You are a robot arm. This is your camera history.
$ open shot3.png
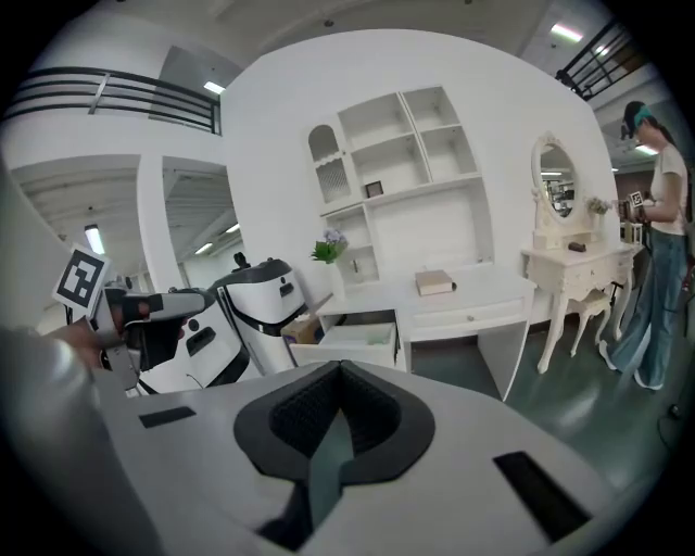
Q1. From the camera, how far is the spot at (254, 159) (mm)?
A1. About 1290 mm.

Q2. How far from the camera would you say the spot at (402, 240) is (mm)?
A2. About 1127 mm.

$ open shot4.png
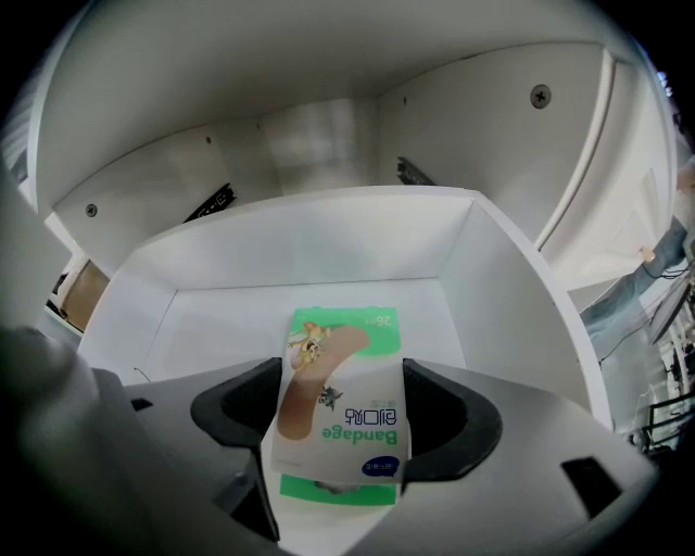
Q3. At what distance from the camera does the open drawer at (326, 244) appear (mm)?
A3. About 111 mm.

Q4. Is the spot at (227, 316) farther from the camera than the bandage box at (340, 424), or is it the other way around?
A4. The spot at (227, 316).

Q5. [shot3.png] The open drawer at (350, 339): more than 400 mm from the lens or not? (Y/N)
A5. Y.

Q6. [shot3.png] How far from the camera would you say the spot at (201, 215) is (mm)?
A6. About 2492 mm.

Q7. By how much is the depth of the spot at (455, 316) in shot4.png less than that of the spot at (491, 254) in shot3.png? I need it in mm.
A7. 678 mm.

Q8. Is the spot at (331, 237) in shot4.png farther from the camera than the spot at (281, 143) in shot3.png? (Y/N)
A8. N.

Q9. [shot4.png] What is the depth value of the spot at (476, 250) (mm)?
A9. About 84 mm.

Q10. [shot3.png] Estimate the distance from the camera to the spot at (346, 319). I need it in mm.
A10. About 1061 mm.

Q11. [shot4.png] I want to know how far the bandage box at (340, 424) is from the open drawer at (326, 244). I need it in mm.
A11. About 117 mm.

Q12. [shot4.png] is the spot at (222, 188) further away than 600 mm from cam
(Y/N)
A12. N.

